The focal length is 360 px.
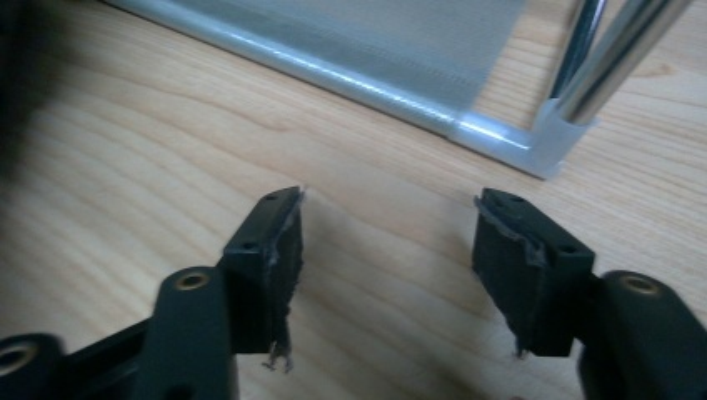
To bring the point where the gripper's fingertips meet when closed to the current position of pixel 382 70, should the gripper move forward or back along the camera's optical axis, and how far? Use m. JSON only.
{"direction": "forward", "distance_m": 0.028}

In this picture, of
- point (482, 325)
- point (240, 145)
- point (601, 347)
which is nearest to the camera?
point (601, 347)

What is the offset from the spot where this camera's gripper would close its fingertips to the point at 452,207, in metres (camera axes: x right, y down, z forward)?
(0.024, -0.004, 0.007)

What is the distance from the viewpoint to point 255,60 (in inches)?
5.83

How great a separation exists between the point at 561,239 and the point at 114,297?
119mm

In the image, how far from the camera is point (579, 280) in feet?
0.213

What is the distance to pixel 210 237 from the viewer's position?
4.54 inches

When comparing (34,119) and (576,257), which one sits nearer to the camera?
(576,257)

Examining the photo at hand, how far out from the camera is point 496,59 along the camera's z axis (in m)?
0.147

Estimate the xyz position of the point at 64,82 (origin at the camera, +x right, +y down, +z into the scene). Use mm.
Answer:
(-117, -48, 146)

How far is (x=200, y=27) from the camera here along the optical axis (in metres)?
0.151

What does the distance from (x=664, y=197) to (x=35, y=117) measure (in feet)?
0.749

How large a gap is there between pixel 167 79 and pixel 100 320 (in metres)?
0.094

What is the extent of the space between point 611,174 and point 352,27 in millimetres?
114

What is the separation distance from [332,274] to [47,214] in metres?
0.097

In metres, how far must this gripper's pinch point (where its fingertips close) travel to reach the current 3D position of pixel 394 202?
0.011

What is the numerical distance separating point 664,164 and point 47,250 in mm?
208

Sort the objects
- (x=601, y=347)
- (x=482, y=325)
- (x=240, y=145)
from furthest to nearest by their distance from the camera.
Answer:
(x=240, y=145) > (x=482, y=325) > (x=601, y=347)

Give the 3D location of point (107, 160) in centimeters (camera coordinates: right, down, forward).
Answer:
(-8.8, -1.4, 12.8)

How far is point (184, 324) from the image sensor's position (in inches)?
2.15

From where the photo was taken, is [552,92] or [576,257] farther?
[552,92]

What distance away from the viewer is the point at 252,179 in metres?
0.125

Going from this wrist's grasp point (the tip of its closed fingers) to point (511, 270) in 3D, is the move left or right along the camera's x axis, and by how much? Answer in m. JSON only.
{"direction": "right", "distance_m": 0.024}

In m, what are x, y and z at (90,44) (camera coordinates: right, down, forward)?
(-0.113, -0.067, 0.155)

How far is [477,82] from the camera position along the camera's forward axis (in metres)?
0.140

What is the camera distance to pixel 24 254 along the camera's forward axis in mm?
113

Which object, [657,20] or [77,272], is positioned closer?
[657,20]
